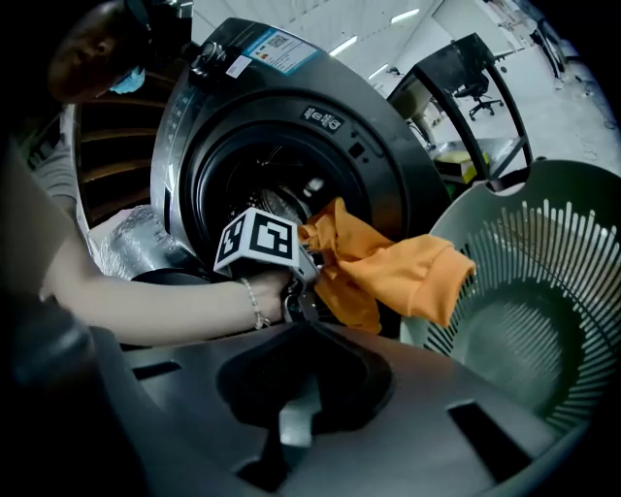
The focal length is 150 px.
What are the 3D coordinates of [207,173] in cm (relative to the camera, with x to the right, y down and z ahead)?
(-20.6, -14.7, 23.0)

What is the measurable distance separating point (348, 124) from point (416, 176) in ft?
0.40

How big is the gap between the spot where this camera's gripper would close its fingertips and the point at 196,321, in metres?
0.11

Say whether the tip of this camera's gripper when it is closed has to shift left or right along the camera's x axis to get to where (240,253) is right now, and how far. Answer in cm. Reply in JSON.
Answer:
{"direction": "left", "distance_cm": 6.4}

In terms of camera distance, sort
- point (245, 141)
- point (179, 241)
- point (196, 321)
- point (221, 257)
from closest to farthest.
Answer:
1. point (196, 321)
2. point (221, 257)
3. point (245, 141)
4. point (179, 241)

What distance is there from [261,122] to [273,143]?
38 mm

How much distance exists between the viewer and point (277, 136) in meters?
0.18

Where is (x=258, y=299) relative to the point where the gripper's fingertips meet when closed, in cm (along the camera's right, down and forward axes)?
(-5.4, 0.4, 4.7)

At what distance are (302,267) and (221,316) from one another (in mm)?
104

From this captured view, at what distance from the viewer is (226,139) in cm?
19.3

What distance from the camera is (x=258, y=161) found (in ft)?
1.97

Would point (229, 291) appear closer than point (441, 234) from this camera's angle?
Yes

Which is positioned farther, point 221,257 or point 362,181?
point 362,181

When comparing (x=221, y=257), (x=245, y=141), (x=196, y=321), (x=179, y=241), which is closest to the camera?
(x=196, y=321)

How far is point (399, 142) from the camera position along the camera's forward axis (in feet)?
0.52

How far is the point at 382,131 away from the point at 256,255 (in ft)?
0.73

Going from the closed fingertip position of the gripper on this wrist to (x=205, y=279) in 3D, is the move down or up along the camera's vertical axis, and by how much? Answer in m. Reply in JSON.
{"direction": "down", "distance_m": 0.034}

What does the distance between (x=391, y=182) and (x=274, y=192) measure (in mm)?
609

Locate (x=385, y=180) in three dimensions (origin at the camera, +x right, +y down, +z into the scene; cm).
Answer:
(10.8, -10.2, 19.2)

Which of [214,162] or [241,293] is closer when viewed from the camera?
[241,293]

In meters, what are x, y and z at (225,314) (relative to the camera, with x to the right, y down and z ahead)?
(-0.089, 0.067, 0.129)

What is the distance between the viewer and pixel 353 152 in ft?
0.60

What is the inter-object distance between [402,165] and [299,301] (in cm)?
23.3

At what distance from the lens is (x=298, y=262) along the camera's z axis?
16.7 cm

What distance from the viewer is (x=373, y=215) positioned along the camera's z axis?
226 millimetres

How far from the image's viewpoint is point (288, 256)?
0.534 ft

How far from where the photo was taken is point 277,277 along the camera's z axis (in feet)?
0.56
